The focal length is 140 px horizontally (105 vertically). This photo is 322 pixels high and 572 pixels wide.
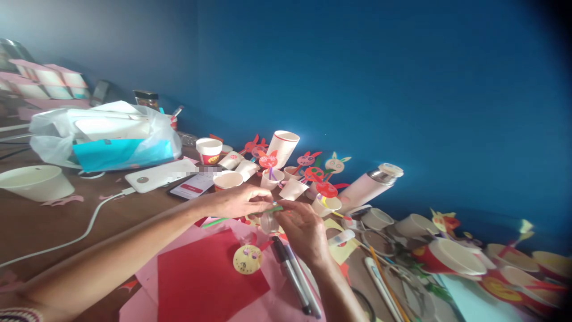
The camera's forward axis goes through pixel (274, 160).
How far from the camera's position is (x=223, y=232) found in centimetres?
30.0

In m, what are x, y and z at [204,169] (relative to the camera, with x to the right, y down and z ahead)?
(-0.234, 0.038, 0.469)

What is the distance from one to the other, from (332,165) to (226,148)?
38.4 centimetres

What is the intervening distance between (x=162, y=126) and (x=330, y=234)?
1.961 feet

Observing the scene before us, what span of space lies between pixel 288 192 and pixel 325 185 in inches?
4.30

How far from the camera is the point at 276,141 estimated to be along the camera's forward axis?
0.39 m

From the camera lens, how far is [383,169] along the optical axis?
314mm

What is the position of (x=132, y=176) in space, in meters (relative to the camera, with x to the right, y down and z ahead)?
(-0.338, 0.050, 0.333)

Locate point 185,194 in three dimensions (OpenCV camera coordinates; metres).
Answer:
(-0.218, 0.109, 0.343)

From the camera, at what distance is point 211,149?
17.51 inches

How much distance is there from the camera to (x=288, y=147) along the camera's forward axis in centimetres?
39.8

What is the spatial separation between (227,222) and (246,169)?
19.1 centimetres

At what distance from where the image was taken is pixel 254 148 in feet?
1.57

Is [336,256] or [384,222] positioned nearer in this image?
[336,256]

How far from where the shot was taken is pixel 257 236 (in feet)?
1.02

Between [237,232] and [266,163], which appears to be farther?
[266,163]

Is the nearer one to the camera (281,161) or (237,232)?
(237,232)

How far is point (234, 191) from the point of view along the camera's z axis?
0.21 meters

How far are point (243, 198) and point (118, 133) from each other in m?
0.49

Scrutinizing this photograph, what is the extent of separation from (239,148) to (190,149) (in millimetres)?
194

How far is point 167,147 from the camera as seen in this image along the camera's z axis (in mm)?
415
